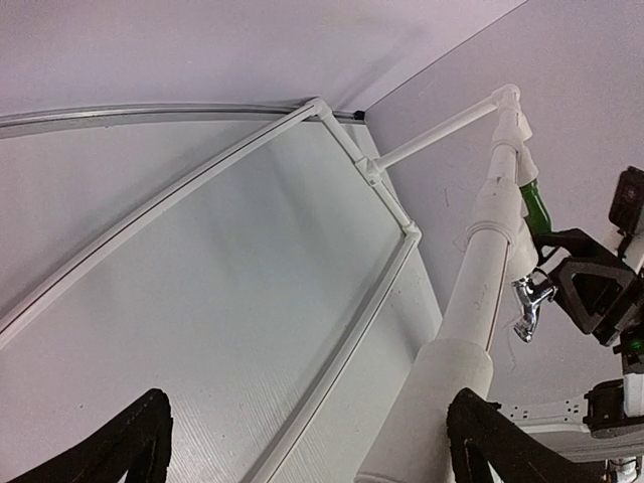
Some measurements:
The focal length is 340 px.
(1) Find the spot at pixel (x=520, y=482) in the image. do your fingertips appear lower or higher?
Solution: The fingertips are higher in the image.
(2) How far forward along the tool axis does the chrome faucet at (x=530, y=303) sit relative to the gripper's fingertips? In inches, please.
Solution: Still 4.8 inches.
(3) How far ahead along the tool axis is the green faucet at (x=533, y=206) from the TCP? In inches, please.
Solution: Around 8.7 inches forward.
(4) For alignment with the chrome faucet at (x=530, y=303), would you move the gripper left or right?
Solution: I'm going with right.
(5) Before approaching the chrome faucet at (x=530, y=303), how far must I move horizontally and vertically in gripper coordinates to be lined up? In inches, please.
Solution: Aligning the claw with the chrome faucet at (x=530, y=303) in the gripper's own frame takes 6.7 inches to the right and 2.3 inches down.
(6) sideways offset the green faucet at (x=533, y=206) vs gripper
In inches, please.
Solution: Roughly 8.8 inches to the right for the green faucet at (x=533, y=206).
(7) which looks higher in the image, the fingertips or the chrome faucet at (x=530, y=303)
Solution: In the image, the chrome faucet at (x=530, y=303) appears higher than the fingertips.
